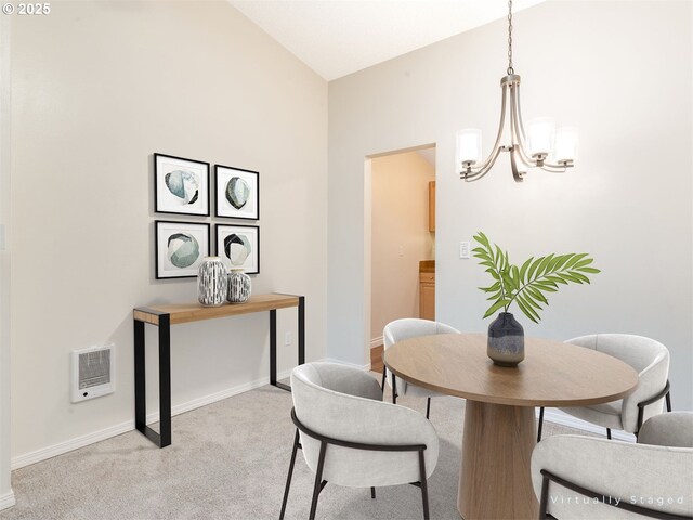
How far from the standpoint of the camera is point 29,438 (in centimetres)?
213

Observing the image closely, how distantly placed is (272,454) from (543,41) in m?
3.10

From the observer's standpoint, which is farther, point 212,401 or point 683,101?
point 212,401

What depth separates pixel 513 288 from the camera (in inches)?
61.4

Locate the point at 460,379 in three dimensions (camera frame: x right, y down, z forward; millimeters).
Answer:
(396, 415, 1394)

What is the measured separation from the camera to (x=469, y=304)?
3.05m

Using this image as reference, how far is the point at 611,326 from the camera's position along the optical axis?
8.16ft

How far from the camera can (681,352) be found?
2277mm

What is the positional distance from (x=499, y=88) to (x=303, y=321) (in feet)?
7.39

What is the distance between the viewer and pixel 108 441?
2.38 metres

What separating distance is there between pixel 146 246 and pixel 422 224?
3646 mm

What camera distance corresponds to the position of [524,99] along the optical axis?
2.77 m

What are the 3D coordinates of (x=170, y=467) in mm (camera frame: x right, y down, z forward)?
(-909, 1071, 2074)

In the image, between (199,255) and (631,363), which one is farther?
(199,255)

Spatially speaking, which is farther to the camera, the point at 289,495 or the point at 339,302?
the point at 339,302

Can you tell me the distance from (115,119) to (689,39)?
3.33 meters

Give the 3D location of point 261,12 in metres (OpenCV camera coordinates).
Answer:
(-0.66, -1.92, 3.12)

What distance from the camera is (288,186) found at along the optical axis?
11.6 feet

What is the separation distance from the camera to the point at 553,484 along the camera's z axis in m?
1.11

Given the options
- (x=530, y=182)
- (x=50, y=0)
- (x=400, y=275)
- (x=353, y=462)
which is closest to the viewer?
(x=353, y=462)

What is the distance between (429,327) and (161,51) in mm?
2505

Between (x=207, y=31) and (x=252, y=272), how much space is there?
71.1 inches

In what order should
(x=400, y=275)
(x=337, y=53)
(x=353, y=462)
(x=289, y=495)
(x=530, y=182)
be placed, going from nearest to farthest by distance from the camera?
(x=353, y=462)
(x=289, y=495)
(x=530, y=182)
(x=337, y=53)
(x=400, y=275)
